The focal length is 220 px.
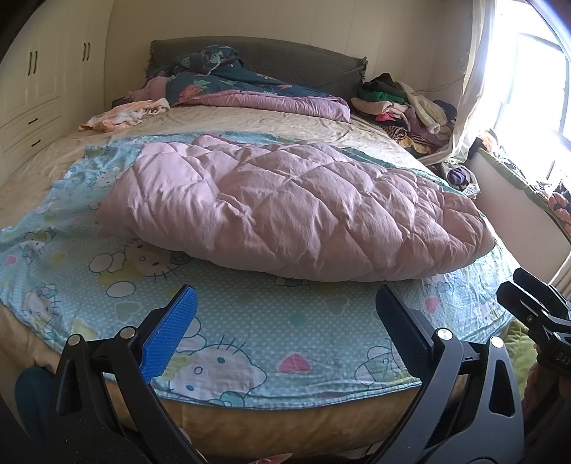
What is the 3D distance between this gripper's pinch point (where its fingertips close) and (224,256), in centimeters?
9.1

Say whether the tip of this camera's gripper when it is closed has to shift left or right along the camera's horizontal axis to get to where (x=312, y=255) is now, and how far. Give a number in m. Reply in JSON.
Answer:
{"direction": "right", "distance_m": 0.027}

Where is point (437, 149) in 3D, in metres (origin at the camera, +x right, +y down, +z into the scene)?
(1.413, -0.723, 1.586)

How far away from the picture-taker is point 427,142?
5.197ft

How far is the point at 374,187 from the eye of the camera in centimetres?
28.0

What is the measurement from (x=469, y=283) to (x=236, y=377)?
16.88 inches

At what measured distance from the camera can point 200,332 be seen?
19.0cm

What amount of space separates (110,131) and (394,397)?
1.188 metres

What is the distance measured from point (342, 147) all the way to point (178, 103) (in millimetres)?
1046

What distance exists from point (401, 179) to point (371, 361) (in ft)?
0.918

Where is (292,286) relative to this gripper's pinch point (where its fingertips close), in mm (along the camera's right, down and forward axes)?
(9, 34, 123)

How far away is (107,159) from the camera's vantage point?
1.431ft

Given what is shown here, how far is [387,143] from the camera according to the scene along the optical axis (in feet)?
3.374

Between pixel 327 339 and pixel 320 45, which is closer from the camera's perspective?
pixel 327 339

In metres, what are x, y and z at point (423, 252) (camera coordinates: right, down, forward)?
(0.169, 0.031, 0.229)

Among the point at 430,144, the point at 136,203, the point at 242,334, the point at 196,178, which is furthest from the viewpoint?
the point at 430,144

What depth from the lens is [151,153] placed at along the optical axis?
8.55 inches

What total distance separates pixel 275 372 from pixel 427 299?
0.242 m

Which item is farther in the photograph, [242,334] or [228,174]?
[228,174]

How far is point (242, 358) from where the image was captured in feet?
0.595

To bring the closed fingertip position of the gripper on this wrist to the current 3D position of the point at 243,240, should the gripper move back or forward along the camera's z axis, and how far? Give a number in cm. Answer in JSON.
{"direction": "forward", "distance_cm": 6.5}

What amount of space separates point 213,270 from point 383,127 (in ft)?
6.010

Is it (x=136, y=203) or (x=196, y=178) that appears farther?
(x=196, y=178)

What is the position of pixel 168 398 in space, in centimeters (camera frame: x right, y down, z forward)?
(-10.7, 15.8, 13.5)

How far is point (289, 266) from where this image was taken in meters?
0.216

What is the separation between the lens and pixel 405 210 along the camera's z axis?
0.833 ft

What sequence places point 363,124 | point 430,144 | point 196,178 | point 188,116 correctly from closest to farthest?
point 196,178 < point 188,116 < point 363,124 < point 430,144
